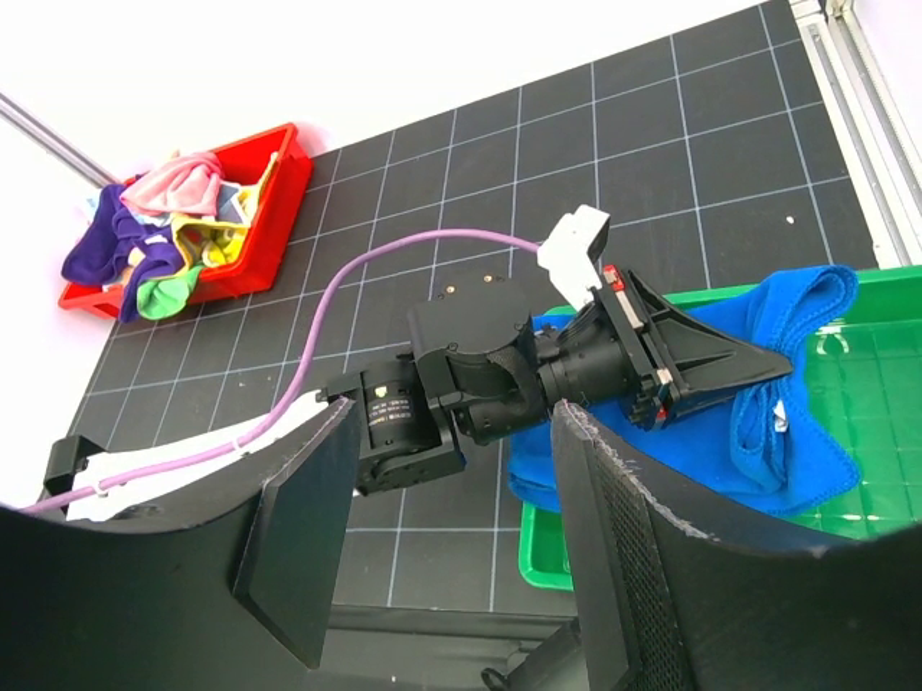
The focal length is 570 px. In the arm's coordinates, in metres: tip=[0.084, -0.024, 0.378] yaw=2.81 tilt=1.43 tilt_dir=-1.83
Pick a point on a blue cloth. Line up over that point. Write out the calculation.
Blue cloth: at (728, 446)
Where the gripper would land: (665, 590)
Error right in the picture ≈ 0.067 m
Error up in the picture ≈ 0.070 m
Picture right, in the arm's axes = (cos(yaw), sin(yaw)) = (cos(2.81), sin(2.81)) = (-0.946, 0.326)
Picture up, in the arm's axes = (-sin(yaw), cos(yaw)) = (-0.326, -0.946)
Move = error right · picture right + error up · picture up = 0.067 · (-0.946, 0.326) + 0.070 · (-0.326, -0.946) = (-0.086, -0.044) m
New position = tip + move = (0.084, -0.024) + (-0.086, -0.044) = (-0.002, -0.068) m
Length of the move = √((-0.086)² + (-0.044)²) = 0.097 m
Lined up already (within 0.02 m)? 0.097 ≥ 0.02, so no
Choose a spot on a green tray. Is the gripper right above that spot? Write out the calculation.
Green tray: at (866, 356)
Where the gripper would land: (665, 590)
Error right in the picture ≈ 0.186 m
Error up in the picture ≈ 0.164 m
Picture right, in the arm's axes = (cos(yaw), sin(yaw)) = (cos(2.81), sin(2.81)) = (-0.946, 0.326)
Picture up, in the arm's axes = (-sin(yaw), cos(yaw)) = (-0.326, -0.946)
Move = error right · picture right + error up · picture up = 0.186 · (-0.946, 0.326) + 0.164 · (-0.326, -0.946) = (-0.229, -0.095) m
New position = tip + move = (0.084, -0.024) + (-0.229, -0.095) = (-0.145, -0.119) m
Length of the move = √((-0.229)² + (-0.095)²) = 0.248 m
Lined up (within 0.02 m)? 0.248 ≥ 0.02, so no
